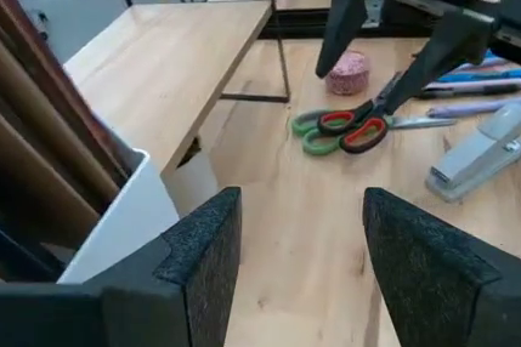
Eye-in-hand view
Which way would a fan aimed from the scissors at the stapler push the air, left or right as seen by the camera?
right

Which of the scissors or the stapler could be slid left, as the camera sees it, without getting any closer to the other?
the scissors

